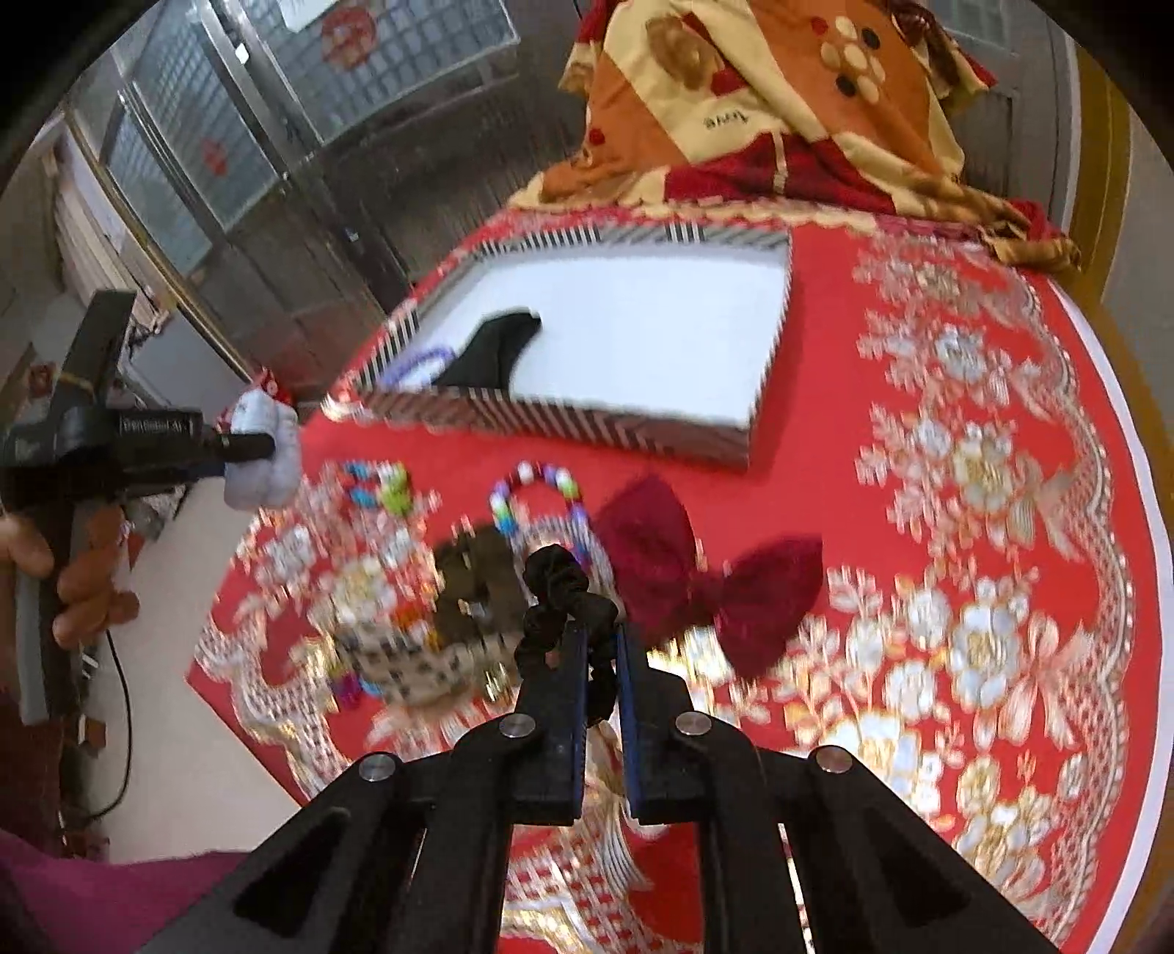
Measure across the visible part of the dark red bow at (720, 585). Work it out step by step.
Actual size ≈ 9.8 cm
Endpoints: (599, 540), (803, 617)
Size in the image = sqrt((803 - 599)^2 + (617 - 540)^2) = 218 px
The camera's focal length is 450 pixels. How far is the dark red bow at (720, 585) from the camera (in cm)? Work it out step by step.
Depth = focal length * actual size / size in the image = 450 * 9.8 / 218 = 20.2 cm
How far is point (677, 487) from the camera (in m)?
0.24
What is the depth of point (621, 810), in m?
0.17
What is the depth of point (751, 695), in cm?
18.1
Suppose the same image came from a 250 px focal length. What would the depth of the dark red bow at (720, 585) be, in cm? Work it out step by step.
Depth = focal length * actual size / size in the image = 250 * 9.8 / 218 = 11.2 cm
